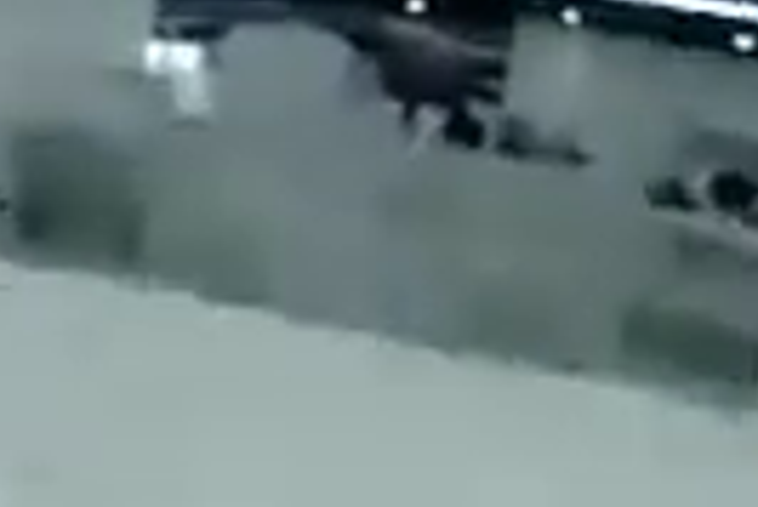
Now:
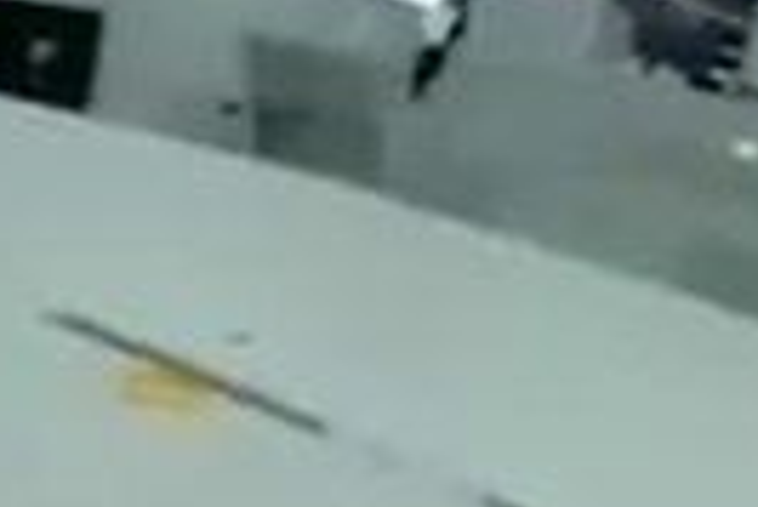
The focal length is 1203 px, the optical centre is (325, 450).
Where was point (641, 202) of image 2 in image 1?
[384, 254]
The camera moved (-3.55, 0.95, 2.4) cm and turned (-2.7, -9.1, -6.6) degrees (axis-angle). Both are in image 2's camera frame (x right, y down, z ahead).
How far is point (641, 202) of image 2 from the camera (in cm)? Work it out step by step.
In image 1: (384, 254)
Lens distortion: too large to triangulate
Depth by eye ≈ 108.3 cm
